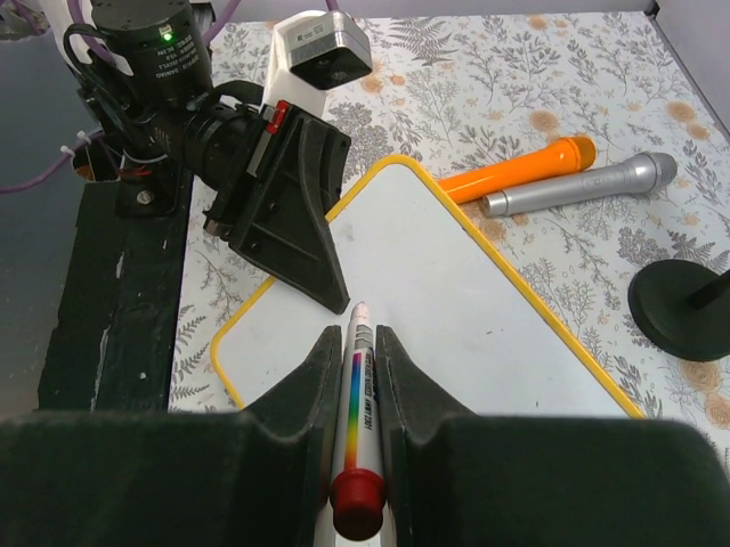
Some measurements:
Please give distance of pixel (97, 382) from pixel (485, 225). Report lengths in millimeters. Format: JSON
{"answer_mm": 438}
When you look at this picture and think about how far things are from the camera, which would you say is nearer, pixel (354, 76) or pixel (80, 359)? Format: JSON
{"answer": "pixel (354, 76)"}
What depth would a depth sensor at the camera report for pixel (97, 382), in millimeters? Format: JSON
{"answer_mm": 424}
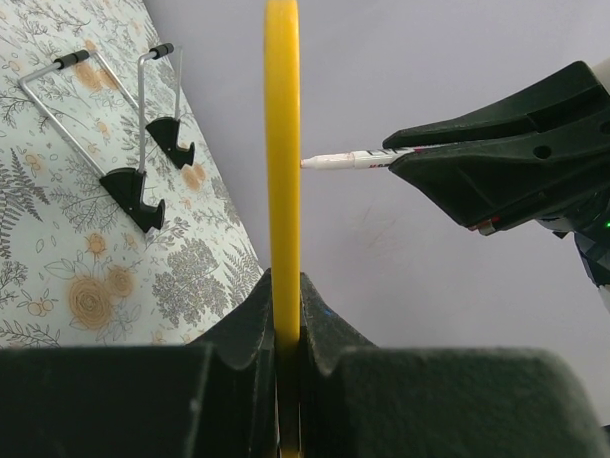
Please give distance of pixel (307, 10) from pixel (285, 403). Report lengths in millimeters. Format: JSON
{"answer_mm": 685}
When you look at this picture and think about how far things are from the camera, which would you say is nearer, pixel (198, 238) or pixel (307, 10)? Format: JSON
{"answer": "pixel (198, 238)"}
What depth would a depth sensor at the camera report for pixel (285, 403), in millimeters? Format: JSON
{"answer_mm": 94}
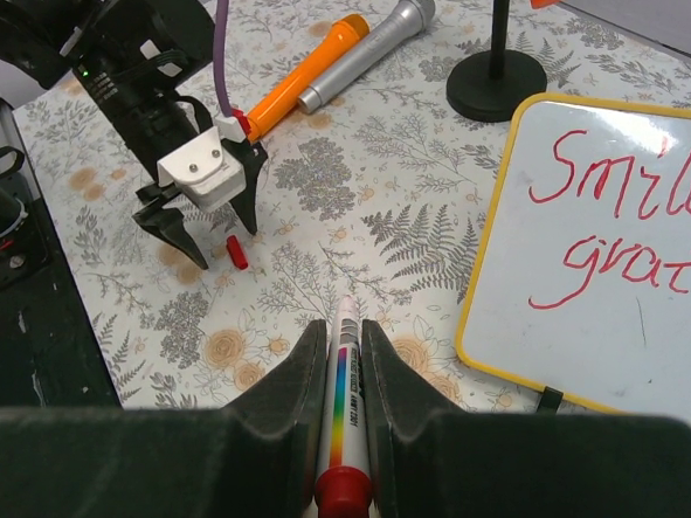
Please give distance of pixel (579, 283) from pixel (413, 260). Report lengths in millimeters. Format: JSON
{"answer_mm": 162}
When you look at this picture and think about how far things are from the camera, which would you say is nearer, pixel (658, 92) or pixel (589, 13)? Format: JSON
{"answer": "pixel (658, 92)"}
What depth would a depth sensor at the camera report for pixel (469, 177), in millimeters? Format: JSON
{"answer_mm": 492}
